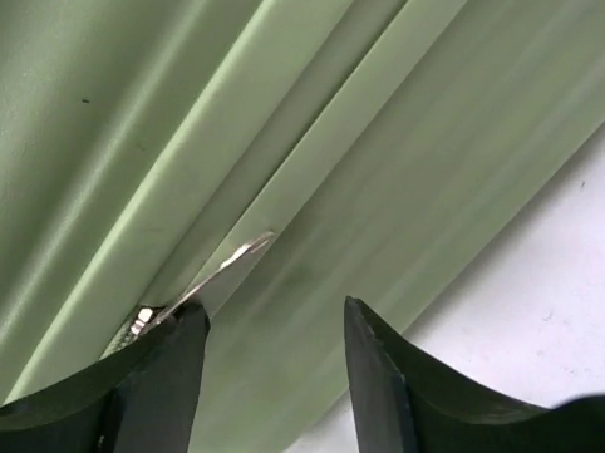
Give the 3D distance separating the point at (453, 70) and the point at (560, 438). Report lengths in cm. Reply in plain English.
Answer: Close to 11.5 cm.
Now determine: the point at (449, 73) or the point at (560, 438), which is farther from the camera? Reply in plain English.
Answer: The point at (449, 73) is the farther one.
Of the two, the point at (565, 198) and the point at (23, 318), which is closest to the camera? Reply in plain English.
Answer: That's the point at (23, 318).
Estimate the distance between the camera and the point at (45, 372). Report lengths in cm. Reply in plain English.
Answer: 13.2 cm.
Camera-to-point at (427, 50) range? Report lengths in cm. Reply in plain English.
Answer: The point at (427, 50) sits about 12.4 cm away.
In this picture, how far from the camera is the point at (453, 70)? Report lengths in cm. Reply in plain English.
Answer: I'd say 13.3 cm.
